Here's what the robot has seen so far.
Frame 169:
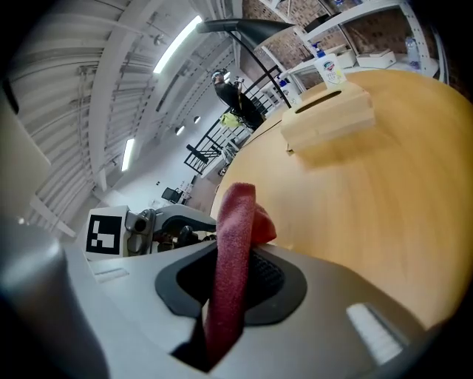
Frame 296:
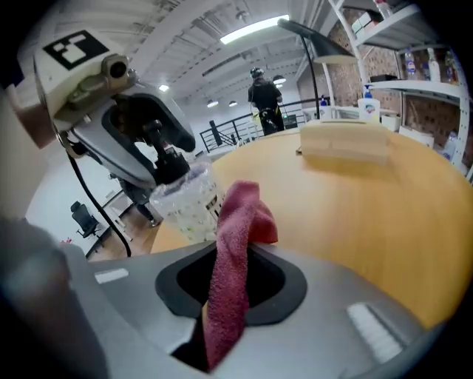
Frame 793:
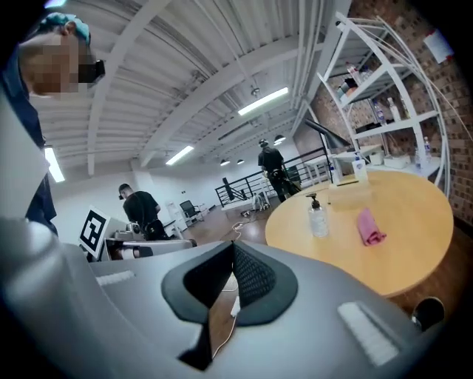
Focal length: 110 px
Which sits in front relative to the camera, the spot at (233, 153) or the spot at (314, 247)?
spot at (314, 247)
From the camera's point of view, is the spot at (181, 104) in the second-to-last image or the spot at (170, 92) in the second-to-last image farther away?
spot at (181, 104) in the second-to-last image
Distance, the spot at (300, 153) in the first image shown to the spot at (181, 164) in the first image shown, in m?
5.36
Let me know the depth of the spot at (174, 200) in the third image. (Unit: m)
4.32
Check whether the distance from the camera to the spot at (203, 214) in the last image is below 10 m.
Yes
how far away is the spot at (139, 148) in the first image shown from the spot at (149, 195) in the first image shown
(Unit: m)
1.93
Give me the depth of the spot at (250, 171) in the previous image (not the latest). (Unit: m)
0.34
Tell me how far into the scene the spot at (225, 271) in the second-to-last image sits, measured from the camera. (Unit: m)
0.07
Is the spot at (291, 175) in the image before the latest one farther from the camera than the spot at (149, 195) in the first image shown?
No
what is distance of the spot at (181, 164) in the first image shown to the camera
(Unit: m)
4.81
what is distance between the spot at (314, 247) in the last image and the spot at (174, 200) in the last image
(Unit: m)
4.93
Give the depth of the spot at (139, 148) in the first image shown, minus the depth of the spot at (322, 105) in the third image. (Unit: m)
1.52
